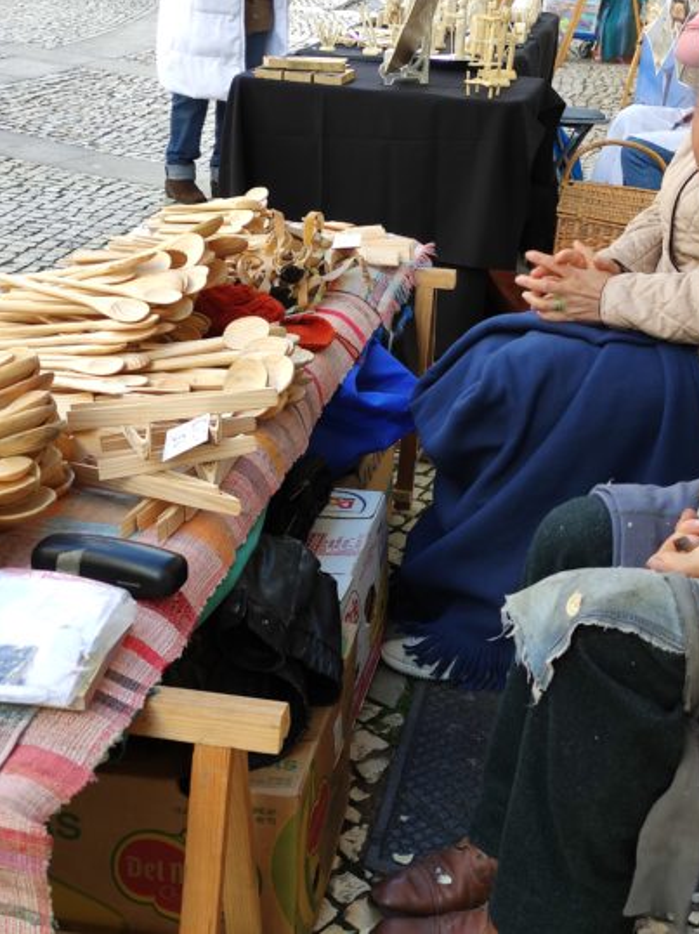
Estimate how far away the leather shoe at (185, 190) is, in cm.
433.8
